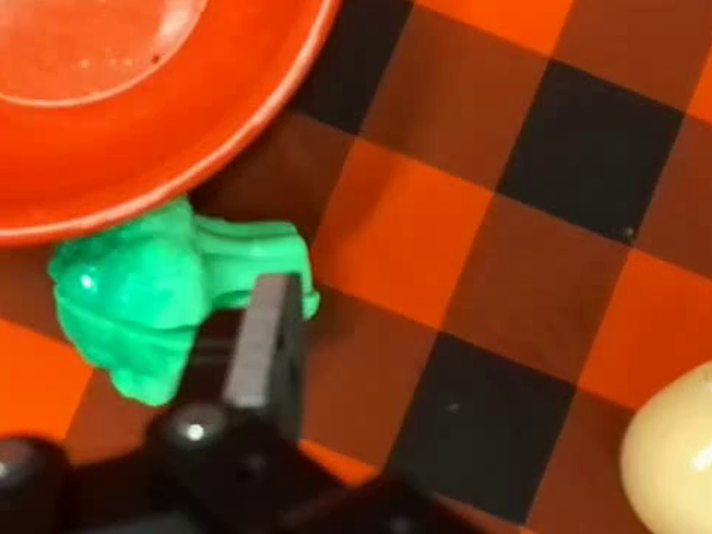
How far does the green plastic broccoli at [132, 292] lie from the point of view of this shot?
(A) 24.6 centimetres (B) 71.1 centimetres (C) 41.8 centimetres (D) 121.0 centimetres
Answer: (A)
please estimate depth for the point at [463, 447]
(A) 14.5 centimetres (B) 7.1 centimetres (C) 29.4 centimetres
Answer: (C)
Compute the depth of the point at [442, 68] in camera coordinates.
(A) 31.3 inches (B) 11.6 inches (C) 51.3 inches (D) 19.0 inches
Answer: (B)
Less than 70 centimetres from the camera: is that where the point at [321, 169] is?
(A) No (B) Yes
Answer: (B)
